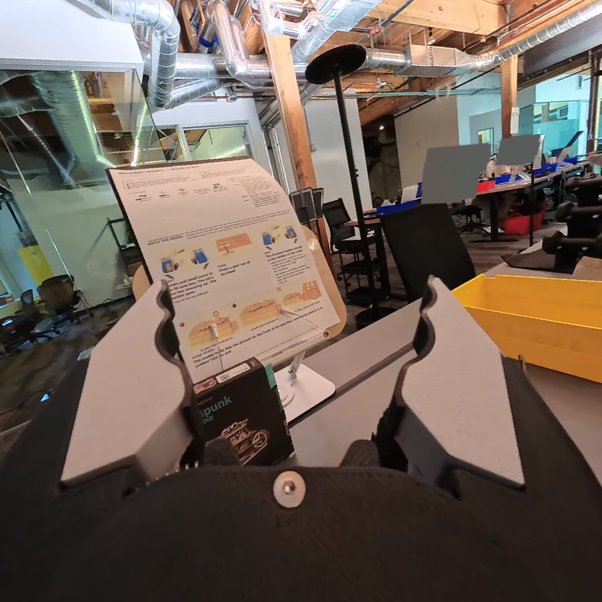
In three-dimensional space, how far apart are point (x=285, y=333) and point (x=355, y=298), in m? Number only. 2.441
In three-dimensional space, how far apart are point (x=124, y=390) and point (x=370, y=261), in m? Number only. 2.362
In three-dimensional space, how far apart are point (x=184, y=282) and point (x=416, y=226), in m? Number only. 1.012
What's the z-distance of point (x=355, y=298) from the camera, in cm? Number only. 286.2
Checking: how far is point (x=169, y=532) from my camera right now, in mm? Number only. 46
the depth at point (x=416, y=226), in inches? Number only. 45.4
